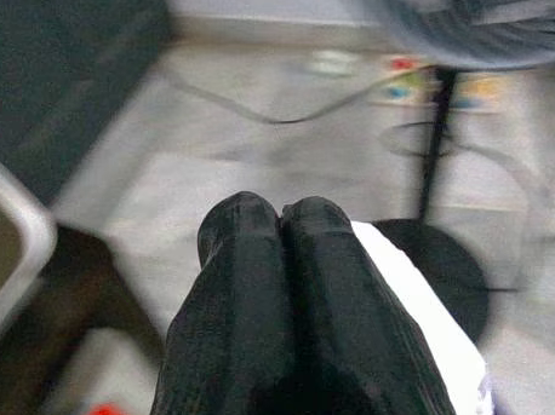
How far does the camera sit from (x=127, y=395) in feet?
2.64

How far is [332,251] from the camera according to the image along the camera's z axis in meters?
0.07

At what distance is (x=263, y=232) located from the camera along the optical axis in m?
0.08

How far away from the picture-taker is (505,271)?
2.861 ft

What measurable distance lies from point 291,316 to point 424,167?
0.62m

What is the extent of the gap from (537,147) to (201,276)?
3.619 feet

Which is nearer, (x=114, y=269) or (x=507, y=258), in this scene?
(x=114, y=269)

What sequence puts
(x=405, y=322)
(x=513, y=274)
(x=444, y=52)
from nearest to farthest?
(x=405, y=322) → (x=444, y=52) → (x=513, y=274)

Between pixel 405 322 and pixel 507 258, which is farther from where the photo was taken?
pixel 507 258

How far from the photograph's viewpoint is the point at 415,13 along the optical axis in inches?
15.42

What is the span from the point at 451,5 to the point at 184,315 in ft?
1.27

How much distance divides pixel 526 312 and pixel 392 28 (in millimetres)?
615

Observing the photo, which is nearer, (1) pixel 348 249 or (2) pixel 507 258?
(1) pixel 348 249

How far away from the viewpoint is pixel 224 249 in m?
0.07

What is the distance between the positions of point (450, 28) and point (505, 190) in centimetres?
66.0

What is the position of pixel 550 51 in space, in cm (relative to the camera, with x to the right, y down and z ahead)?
(19.8, -11.4, 37.5)

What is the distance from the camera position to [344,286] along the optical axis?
67 mm

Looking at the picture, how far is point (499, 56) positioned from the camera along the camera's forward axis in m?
0.39

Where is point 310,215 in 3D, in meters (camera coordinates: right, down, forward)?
(0.006, 0.002, 0.087)

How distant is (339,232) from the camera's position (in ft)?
0.26

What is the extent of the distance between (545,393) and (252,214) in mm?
822

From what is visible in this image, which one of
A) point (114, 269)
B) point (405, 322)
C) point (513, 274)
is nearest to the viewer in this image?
point (405, 322)

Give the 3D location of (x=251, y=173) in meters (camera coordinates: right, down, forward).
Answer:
(-0.060, -0.074, 1.073)
